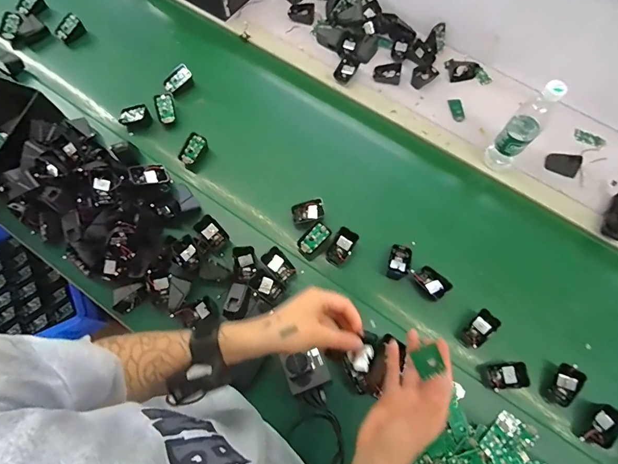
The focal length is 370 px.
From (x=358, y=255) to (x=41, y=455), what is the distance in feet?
2.90

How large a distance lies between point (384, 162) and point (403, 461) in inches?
30.40

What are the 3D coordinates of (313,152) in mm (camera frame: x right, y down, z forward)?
(14, -220, 1040)

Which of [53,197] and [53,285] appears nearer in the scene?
[53,197]

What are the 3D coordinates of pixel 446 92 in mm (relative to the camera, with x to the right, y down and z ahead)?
(339, -342, 916)

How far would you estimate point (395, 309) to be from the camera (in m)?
0.75

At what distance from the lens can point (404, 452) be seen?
1.237 feet

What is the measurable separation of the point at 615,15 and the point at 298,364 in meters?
0.98

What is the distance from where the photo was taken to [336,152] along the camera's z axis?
1.03m

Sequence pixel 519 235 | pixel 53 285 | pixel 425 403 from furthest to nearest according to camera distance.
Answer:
pixel 53 285 → pixel 519 235 → pixel 425 403

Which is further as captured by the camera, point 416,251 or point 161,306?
point 416,251

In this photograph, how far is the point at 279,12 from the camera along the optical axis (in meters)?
1.01

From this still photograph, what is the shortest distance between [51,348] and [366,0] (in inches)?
41.88

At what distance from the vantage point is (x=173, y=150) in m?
0.88

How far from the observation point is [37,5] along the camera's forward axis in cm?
101.7

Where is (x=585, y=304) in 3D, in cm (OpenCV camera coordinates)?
(55.1, 14.4, 73.5)

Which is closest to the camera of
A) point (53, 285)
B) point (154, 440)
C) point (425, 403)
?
point (154, 440)

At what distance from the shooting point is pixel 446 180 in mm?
954

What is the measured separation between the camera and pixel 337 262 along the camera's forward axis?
29.85 inches

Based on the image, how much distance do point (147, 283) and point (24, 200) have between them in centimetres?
31.1

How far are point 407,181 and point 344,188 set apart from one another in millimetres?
175

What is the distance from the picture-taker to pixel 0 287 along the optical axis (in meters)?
1.07

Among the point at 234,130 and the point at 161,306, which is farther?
the point at 234,130
